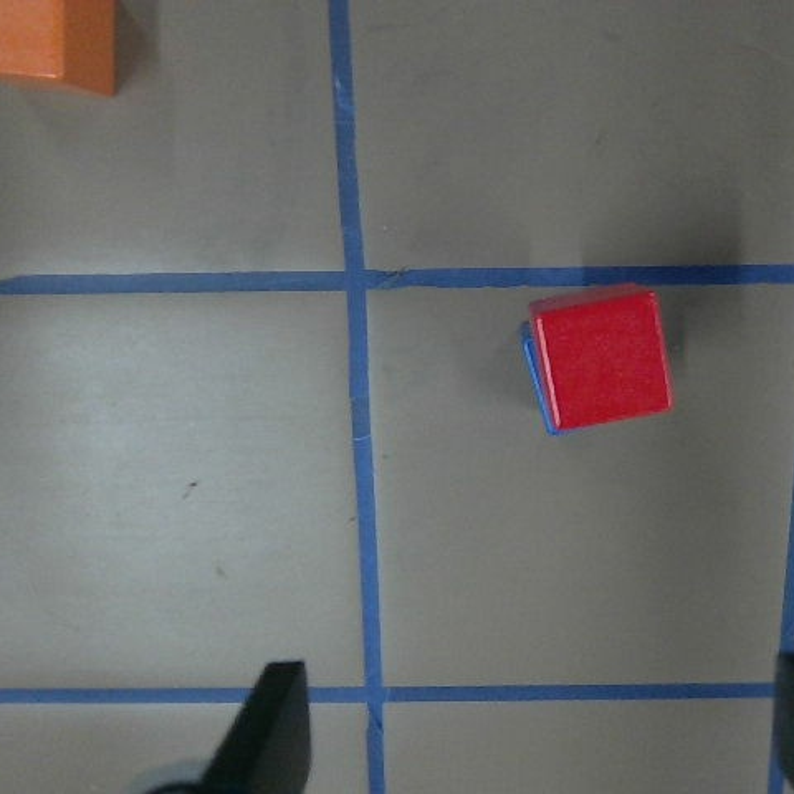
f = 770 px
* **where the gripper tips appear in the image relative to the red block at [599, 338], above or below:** below
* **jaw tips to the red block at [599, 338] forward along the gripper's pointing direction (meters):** 0.152
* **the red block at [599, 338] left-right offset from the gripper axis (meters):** right: 0.035
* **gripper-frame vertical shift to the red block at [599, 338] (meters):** up: 0.065
